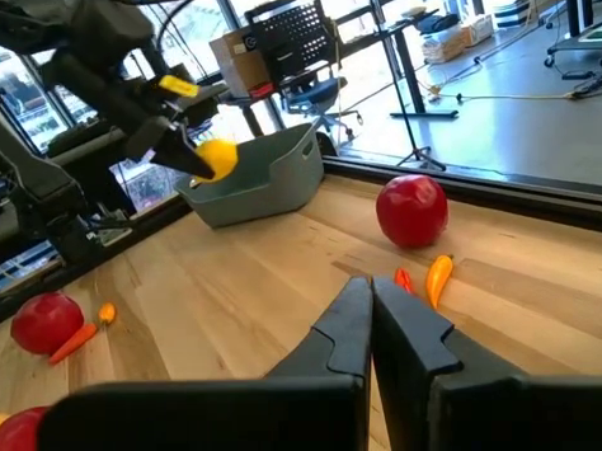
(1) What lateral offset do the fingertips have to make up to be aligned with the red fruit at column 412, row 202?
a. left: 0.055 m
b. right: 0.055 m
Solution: b
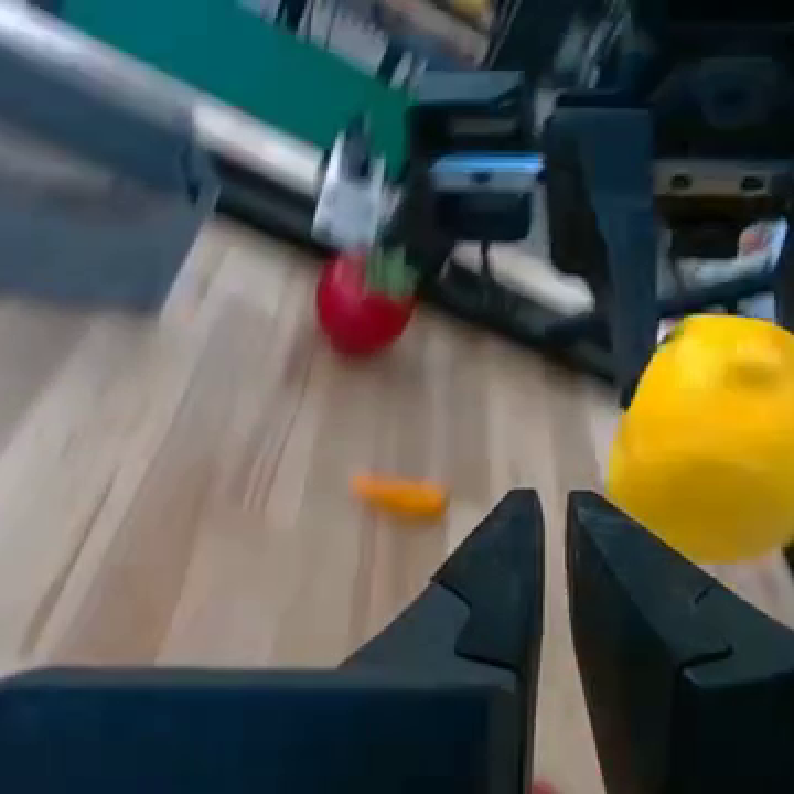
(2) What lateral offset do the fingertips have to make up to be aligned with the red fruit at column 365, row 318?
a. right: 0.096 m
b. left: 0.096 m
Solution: b
